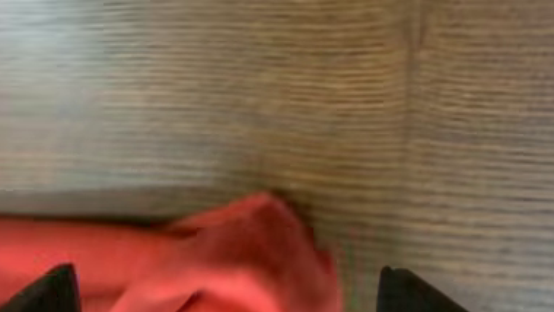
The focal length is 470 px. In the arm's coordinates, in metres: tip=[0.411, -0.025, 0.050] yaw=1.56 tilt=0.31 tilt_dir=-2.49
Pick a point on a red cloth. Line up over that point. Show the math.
Red cloth: at (212, 290)
Where the gripper would land: (274, 191)
Gap right in the image ≈ -0.015 m
Gap up in the image ≈ -0.025 m
Image right, in the arm's axes = (cos(yaw), sin(yaw)) = (cos(1.56), sin(1.56)) = (0.011, 1.000)
Image up, in the arm's axes = (-sin(yaw), cos(yaw)) = (-1.000, 0.011)
Move = gap right × image right + gap up × image up = -0.015 × (0.011, 1.000) + (-0.025) × (-1.000, 0.011) = (0.025, -0.015) m
Goal = tip + move = (0.411, -0.025) + (0.025, -0.015) = (0.436, -0.040) m
Distance to move = √(0.025² + (-0.015)²) = 0.029 m
Already lined up (within 0.02 m)? 0.029 ≥ 0.02, so no
